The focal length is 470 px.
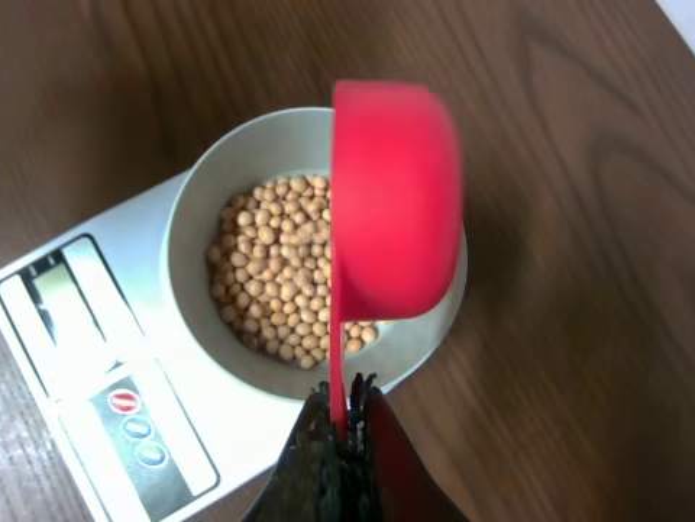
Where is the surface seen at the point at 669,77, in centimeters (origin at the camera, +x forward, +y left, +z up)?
(32.9, -22.2, 12.7)

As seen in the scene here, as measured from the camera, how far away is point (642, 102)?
12.67 inches

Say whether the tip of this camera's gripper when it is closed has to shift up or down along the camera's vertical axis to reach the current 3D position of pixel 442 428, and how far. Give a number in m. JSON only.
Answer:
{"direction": "down", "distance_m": 0.059}

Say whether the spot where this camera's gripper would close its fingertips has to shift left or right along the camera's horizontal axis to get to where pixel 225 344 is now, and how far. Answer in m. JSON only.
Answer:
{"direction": "left", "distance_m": 0.047}

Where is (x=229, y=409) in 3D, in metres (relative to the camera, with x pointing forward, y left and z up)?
(0.228, 0.058, -0.072)

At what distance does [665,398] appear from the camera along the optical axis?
0.287 meters

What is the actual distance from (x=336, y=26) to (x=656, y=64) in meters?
0.224

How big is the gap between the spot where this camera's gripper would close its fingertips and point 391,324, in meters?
0.132

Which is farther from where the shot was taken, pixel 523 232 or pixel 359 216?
pixel 523 232

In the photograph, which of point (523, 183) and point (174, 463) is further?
point (523, 183)

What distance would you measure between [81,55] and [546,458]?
14.05 inches

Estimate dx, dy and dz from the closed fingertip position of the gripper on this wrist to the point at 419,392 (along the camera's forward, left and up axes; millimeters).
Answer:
(170, -43, -39)

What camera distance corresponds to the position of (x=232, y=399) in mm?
228

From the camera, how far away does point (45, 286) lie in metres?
0.229

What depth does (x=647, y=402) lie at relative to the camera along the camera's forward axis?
285 mm

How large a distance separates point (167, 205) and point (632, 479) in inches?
11.88

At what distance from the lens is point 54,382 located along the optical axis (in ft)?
0.734

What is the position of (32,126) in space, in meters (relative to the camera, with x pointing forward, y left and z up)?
(0.259, 0.179, 0.076)

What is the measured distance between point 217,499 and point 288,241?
0.139m

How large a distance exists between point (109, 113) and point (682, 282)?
365 millimetres

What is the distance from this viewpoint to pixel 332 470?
6.9 centimetres

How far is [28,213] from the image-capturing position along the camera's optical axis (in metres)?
0.250

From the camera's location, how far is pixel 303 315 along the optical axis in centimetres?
21.5

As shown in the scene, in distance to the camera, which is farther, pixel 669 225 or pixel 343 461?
pixel 669 225

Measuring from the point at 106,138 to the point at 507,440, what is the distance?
286 millimetres

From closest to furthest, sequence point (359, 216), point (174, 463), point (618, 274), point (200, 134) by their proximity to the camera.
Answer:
1. point (359, 216)
2. point (174, 463)
3. point (200, 134)
4. point (618, 274)

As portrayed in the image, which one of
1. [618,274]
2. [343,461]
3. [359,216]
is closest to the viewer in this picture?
[343,461]
